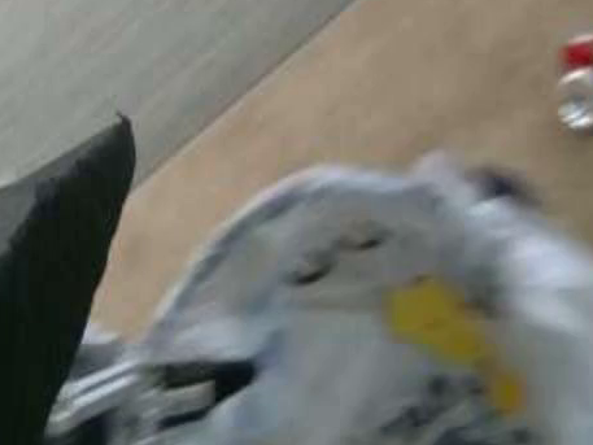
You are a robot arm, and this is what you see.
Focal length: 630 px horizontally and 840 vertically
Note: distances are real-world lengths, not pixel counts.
<question>how far pixel (436,88) from pixel (247,169)
Tell me briefly.</question>
<answer>I get 29.1 centimeters.</answer>
<question>How far from the camera would you say pixel (334,95) is? Tell me briefly.</question>
<answer>Roughly 94.4 centimeters from the viewpoint.</answer>
<question>Tell me how far into the scene pixel (561,188) sits, measured from the camera. Tell me briefly.</question>
<answer>Looks like 69.4 centimeters.</answer>
<question>Quick one: depth of pixel (282,164)? Tell me briefly.</question>
<answer>Depth: 91.4 centimeters.</answer>
<question>How far back from the lens is pixel (518,96)? Tell me briefly.</question>
<answer>Estimated at 79.1 centimeters.</answer>
<question>What distance separates pixel (235,151) from the camera? Tell me briefly.</question>
<answer>Looks like 96.8 centimeters.</answer>
<question>What distance is pixel (436,88) from the camera at? Tell me briefly.</question>
<answer>About 86.0 centimeters.</answer>
